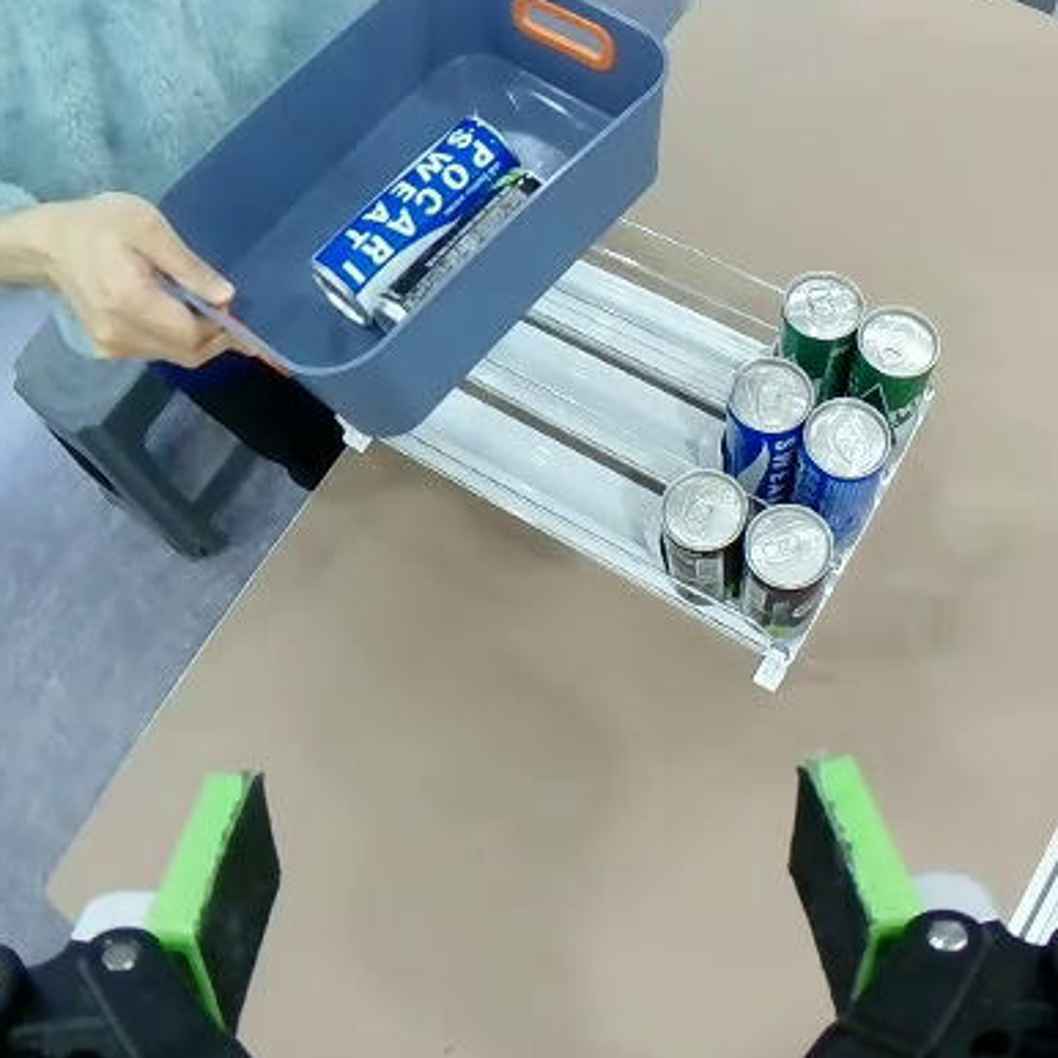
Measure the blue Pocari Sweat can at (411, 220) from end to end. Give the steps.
Real size ≈ 14.1 cm
Opposite edges: (333, 299), (498, 134)
Size in pixels = √((498 − 333)² + (299 − 134)²) = 233 px
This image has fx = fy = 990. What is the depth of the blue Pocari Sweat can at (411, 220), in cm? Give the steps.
Distance = focal length × real size ÷ size in pixels = 990 × 14.1 ÷ 233 = 59.9 cm
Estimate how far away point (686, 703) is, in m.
0.65
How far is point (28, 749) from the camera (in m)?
1.66
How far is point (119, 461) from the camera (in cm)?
148.5
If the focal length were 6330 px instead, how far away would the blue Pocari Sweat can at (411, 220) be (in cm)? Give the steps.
Distance = focal length × real size ÷ size in pixels = 6330 × 14.1 ÷ 233 = 383.1 cm
